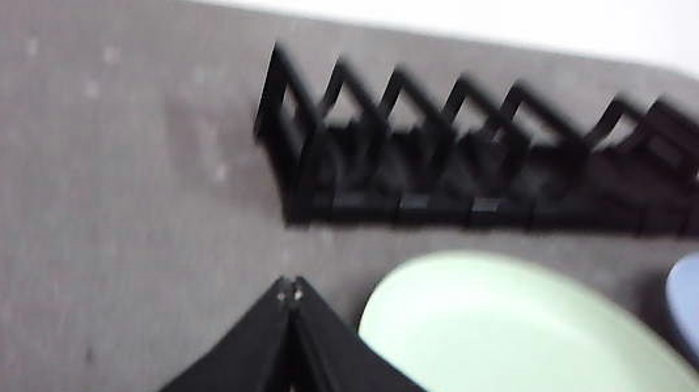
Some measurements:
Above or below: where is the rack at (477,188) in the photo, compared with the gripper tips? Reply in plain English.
The rack at (477,188) appears above the gripper tips in the photo.
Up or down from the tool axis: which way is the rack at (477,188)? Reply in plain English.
In the gripper's frame, pointing straight at the rack at (477,188) requires the gripper to move down.
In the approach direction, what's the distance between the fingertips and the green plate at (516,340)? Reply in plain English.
Along where the gripper points, the separation between its tips and the green plate at (516,340) is 18.2 centimetres.
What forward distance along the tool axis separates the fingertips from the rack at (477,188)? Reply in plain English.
To be level with the rack at (477,188), the gripper must still advance 29.6 centimetres.
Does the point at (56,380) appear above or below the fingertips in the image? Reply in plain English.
In the image, the point at (56,380) is below the fingertips.
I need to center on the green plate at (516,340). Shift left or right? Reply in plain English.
The green plate at (516,340) lies to the gripper's right.
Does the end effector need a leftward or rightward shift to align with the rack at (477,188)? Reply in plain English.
To grasp the rack at (477,188), the jaws have to slide right.
